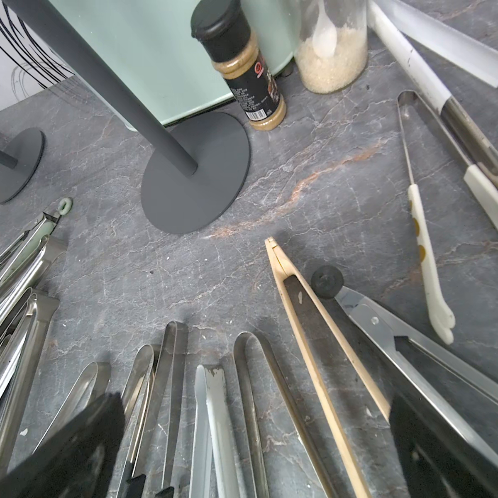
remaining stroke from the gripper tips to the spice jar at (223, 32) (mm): 174
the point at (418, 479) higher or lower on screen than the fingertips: lower
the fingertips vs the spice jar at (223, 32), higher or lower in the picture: lower
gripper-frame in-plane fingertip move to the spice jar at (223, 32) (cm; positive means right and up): (-2.4, 12.7)
